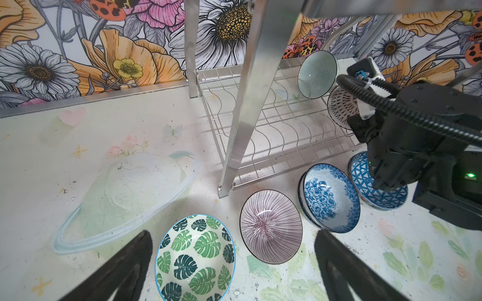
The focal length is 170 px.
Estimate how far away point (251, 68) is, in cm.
9.6
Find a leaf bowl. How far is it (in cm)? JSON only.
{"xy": [195, 257], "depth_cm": 30.0}
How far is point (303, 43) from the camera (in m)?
0.57
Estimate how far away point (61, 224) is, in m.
0.30
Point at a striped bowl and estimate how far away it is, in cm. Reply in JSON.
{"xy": [271, 226], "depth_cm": 33.6}
